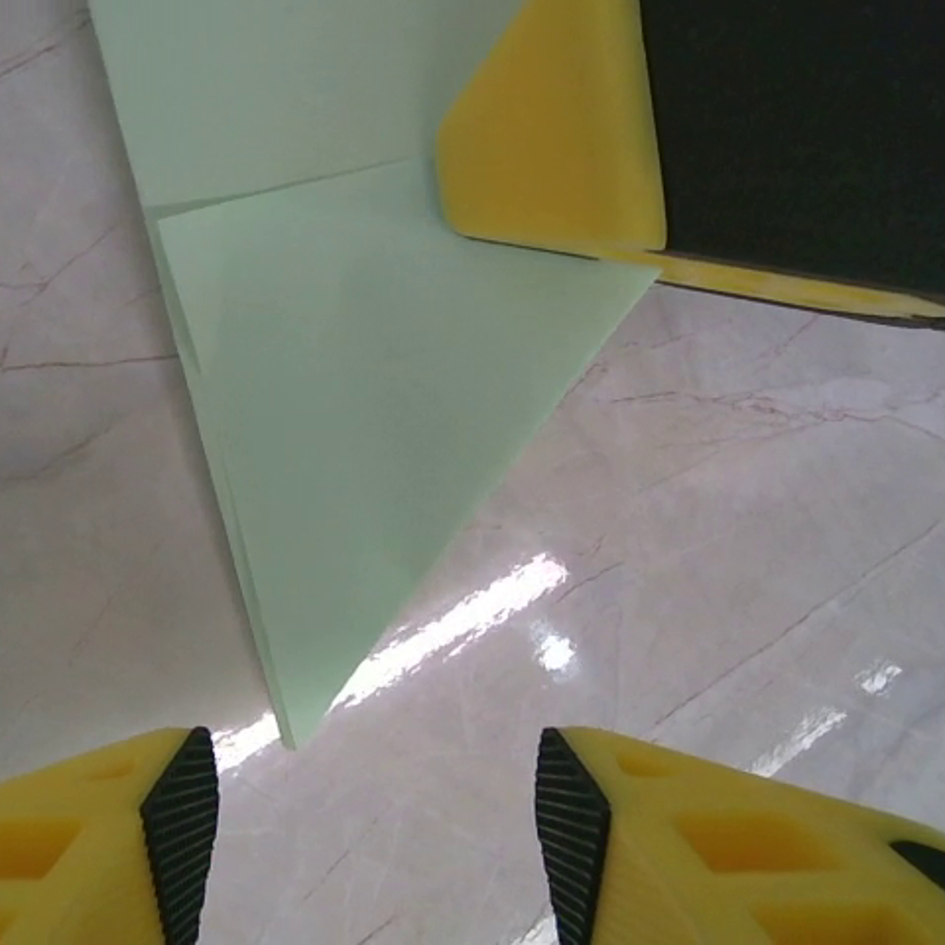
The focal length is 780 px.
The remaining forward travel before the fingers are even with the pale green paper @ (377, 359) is 7 centimeters.
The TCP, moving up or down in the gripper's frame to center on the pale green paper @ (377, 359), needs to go 3 centimeters up.
